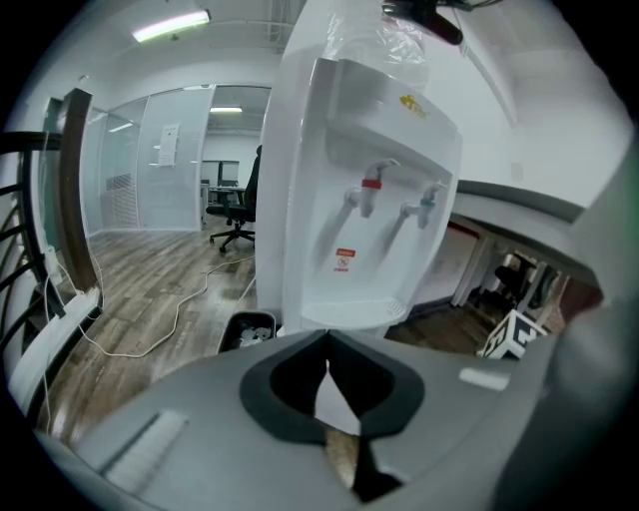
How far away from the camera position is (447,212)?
0.751 ft

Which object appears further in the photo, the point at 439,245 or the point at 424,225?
the point at 439,245

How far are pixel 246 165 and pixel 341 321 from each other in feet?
15.889

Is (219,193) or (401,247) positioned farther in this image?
(219,193)

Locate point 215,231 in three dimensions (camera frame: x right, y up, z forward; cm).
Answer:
(-156.4, 35.1, 192.8)

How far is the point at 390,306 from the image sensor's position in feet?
0.964

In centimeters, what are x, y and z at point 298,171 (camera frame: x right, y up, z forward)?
(-2.7, 9.6, 15.8)

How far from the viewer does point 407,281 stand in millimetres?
298

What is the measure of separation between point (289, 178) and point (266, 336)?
540 millimetres

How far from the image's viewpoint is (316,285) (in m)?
0.256

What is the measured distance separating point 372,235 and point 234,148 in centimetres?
501.3

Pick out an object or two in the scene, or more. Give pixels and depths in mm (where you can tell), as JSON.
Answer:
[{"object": "floor", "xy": [131, 280]}, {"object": "bin", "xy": [245, 330], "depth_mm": 495}, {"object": "water dispenser", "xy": [359, 201]}, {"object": "cable", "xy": [177, 316]}]

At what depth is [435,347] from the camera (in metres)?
0.673

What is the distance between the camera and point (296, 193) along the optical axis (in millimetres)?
167

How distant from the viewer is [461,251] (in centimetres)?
81.4

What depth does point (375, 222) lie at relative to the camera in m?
0.235

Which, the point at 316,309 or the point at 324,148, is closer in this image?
the point at 324,148

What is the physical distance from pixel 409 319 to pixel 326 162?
3.536 ft
